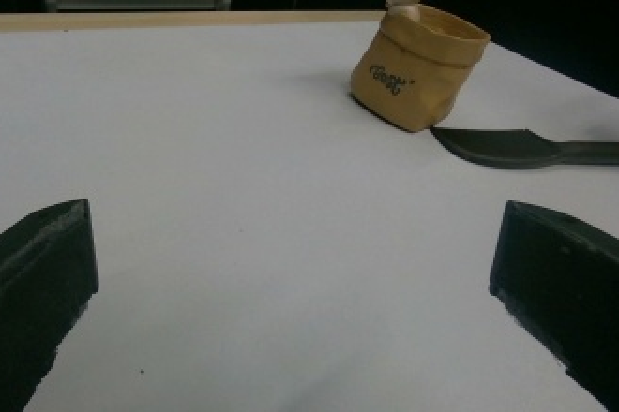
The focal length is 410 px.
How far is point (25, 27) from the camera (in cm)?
33.4
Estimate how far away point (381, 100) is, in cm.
31.8
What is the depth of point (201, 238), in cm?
19.3
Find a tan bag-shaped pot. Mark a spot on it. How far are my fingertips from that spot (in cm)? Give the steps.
Where the fingertips would meet: at (291, 214), depth ≈ 11.4 cm
Tan bag-shaped pot: at (424, 53), depth ≈ 28.6 cm
Ahead = object depth − fingertip depth = 28.6 − 11.4 = 17.2 cm
Right of the fingertips ≈ 10.9 cm
Down from the fingertips ≈ -10.2 cm
Distance = √(ahead² + right² + down²) = √(17.2² + 10.9² + (-10.2)²) = 22.8 cm
